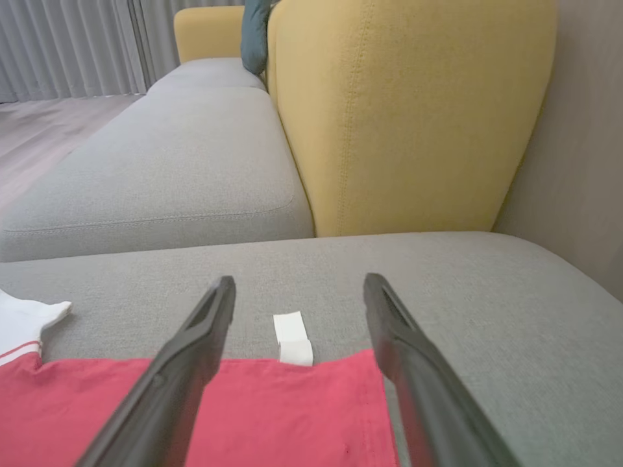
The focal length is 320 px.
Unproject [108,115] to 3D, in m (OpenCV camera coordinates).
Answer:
(-1.609, -0.942, 2.506)

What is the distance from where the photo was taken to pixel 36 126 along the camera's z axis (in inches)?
89.81

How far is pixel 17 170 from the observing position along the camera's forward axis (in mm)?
1578

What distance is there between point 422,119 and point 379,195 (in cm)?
11.7

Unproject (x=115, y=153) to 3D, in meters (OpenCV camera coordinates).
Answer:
(-0.422, -0.173, 0.676)

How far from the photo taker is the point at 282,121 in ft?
3.523

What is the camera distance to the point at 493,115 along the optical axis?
45.5 cm

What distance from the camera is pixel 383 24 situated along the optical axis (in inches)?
15.59

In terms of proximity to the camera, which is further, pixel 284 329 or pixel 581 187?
pixel 581 187

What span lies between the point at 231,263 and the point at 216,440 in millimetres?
200

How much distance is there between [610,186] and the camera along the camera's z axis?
0.409 m

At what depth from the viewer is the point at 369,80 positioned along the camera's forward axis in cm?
42.0

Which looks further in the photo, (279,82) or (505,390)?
(279,82)

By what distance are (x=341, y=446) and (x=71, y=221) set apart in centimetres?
54.6

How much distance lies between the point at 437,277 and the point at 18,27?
417.5 centimetres

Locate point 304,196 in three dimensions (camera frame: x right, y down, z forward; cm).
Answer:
(-1.4, -7.1, 63.8)

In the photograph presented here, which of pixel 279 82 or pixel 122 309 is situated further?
pixel 279 82

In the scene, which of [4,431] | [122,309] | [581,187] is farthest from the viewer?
[581,187]

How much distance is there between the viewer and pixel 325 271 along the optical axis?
34.8 cm

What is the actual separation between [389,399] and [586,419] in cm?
14.0

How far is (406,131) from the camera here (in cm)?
44.9

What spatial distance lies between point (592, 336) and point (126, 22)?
3.842 metres

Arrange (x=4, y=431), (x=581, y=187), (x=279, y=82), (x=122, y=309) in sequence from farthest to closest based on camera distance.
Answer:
(x=279, y=82) > (x=581, y=187) > (x=122, y=309) > (x=4, y=431)
